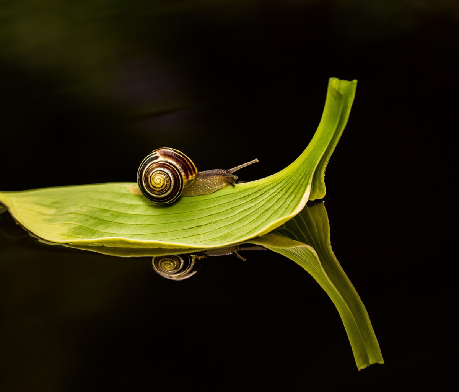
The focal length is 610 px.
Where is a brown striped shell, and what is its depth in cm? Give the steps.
Pixel: (165, 175)
Opposite edges: (142, 192), (188, 157)
Apparent size = sqrt((188 - 142)^2 + (192 - 157)^2) = 58 px
Physical size: about 2.0 cm
Distance from the camera = focal length * physical size / apparent size = 610 * 2.0 / 58 = 21.0 cm
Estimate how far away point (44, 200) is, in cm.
22.6
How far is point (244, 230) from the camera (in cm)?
19.9
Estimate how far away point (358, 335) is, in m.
0.16
